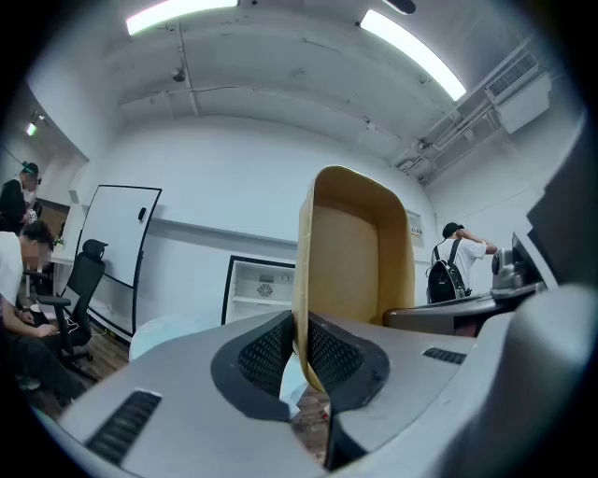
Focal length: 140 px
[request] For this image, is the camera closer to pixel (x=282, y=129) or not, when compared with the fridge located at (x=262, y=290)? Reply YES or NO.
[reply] NO.
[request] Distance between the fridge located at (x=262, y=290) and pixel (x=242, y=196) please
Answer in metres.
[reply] 0.923
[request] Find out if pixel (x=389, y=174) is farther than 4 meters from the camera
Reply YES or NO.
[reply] NO.
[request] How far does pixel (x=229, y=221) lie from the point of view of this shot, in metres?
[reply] 1.207
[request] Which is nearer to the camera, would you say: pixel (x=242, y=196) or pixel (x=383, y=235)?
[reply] pixel (x=383, y=235)
